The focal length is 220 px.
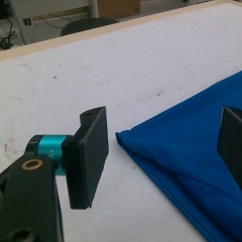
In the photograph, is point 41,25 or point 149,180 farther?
point 41,25

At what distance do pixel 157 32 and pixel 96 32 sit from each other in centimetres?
12.1

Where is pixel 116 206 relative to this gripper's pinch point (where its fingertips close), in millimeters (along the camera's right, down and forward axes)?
(-25, 68, 70)

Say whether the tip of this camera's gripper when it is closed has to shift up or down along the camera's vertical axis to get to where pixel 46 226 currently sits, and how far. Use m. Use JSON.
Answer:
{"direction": "down", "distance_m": 0.022}

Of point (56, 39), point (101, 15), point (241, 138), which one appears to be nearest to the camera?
point (241, 138)

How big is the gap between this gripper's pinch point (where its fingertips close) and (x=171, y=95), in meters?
0.181

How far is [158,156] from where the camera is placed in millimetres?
199

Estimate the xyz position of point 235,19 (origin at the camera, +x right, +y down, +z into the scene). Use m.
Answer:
(0.263, -0.234, 0.476)

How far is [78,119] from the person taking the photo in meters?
0.257

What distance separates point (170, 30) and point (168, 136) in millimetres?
297

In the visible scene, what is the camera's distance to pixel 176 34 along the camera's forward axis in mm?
418

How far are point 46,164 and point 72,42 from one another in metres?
0.373

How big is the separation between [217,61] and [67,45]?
25.9 cm

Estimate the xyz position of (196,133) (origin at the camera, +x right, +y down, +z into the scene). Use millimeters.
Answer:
(80, 13, 225)

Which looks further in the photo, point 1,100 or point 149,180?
point 1,100

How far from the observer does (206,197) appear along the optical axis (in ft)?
0.551

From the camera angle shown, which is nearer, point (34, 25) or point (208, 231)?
point (208, 231)

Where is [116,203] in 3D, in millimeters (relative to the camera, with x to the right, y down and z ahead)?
(-3, 68, 182)

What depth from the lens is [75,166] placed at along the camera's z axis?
78 millimetres

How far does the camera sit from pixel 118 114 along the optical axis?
260 mm

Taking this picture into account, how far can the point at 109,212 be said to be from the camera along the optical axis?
177 mm

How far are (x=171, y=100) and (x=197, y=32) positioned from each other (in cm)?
23.1

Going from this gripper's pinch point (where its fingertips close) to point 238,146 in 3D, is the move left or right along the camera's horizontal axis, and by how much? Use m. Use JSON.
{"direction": "right", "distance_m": 0.028}

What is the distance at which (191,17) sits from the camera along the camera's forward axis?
48.6 centimetres

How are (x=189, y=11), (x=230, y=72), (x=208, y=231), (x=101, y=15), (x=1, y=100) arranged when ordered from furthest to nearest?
(x=101, y=15)
(x=189, y=11)
(x=230, y=72)
(x=1, y=100)
(x=208, y=231)

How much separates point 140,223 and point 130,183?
0.036 metres

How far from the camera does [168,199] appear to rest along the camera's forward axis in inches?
7.11
